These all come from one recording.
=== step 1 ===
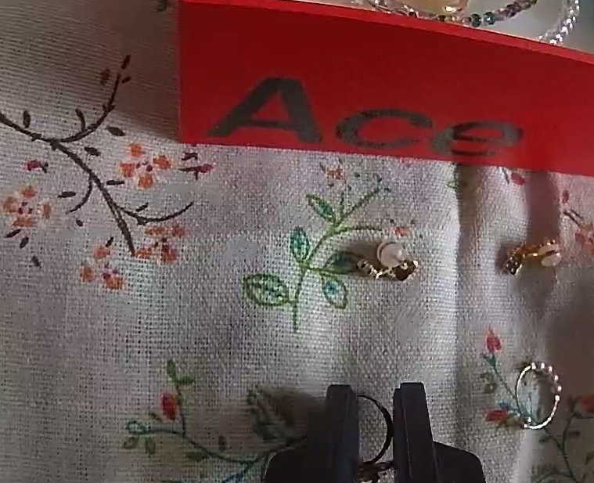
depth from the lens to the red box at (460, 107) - 4.4 inches
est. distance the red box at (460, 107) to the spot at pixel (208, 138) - 2.3 inches
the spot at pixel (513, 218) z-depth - 5.7 inches
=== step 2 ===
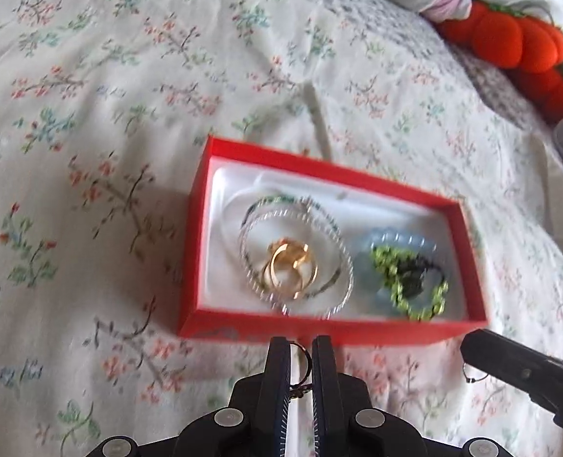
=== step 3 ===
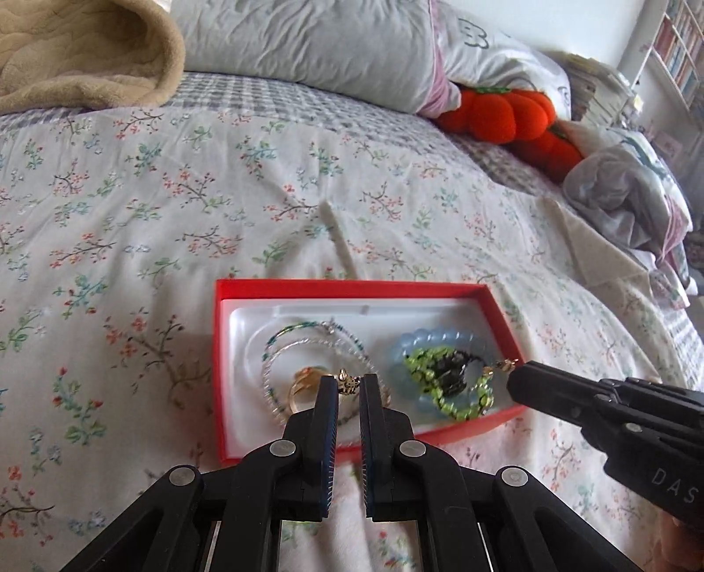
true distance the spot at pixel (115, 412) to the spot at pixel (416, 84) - 27.8 inches
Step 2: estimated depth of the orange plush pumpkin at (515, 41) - 23.2 inches
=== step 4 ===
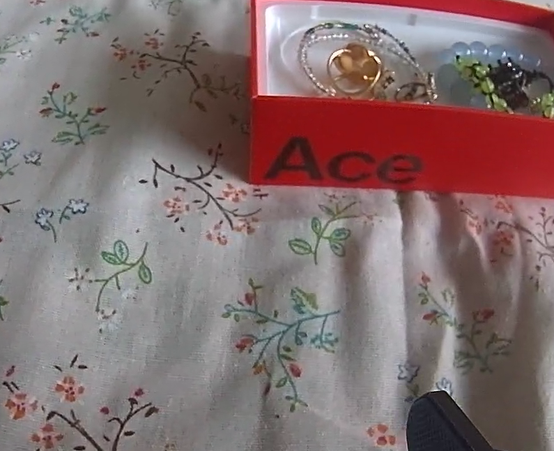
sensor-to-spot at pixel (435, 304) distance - 8.4 inches
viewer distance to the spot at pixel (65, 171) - 8.7 inches
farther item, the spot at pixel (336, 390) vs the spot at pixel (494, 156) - the spot at pixel (494, 156)
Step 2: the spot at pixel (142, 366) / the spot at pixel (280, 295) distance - 3.2 inches
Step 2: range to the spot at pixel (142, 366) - 6.4 inches
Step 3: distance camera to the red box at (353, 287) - 7.3 inches
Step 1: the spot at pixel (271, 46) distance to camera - 3.7 inches
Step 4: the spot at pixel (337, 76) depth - 8.8 inches
